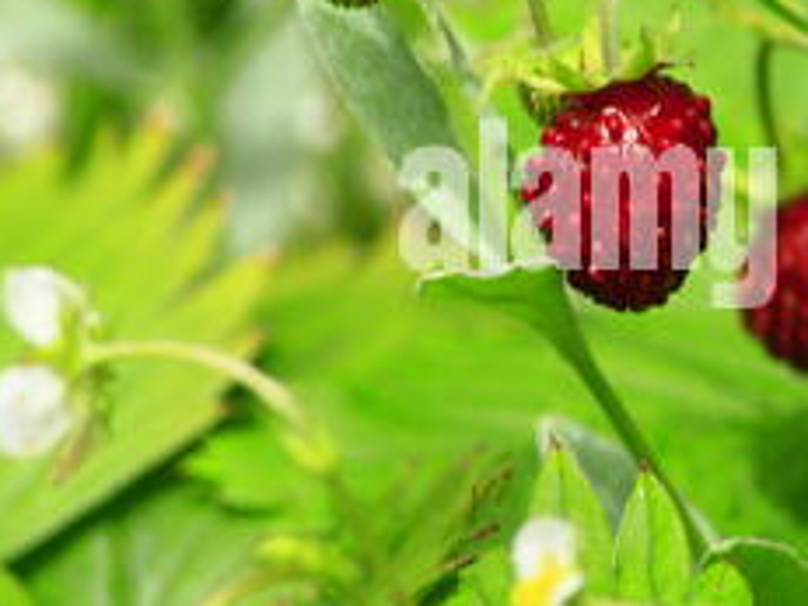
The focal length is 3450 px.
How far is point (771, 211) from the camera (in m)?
0.291
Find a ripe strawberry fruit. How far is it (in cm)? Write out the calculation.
Position in the image: (627, 190)
Opposite edges: (610, 306), (645, 78)
Apparent size = sqrt((645 - 610)^2 + (306 - 78)^2) = 231 px
Physical size: about 1.6 cm
Distance = focal length * physical size / apparent size = 3450 * 1.6 / 231 = 23.9 cm
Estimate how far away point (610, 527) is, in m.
0.223
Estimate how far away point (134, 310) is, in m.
0.321
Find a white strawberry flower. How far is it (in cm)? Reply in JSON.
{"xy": [540, 604], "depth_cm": 18.9}
